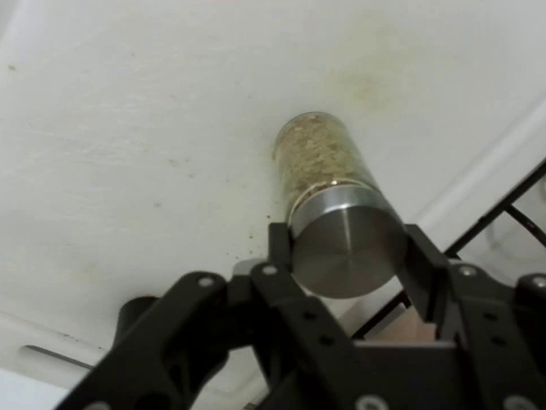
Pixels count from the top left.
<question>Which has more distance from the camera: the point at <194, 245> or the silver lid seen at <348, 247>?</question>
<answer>The point at <194, 245></answer>
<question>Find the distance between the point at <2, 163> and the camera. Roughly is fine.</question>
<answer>Approximately 22 cm</answer>
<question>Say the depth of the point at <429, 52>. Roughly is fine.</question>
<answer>Approximately 22 cm</answer>
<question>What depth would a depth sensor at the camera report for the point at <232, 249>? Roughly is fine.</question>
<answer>Approximately 27 cm</answer>
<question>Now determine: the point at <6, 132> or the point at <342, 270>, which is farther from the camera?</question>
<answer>The point at <6, 132></answer>
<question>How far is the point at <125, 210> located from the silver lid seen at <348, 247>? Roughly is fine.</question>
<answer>Approximately 15 cm</answer>
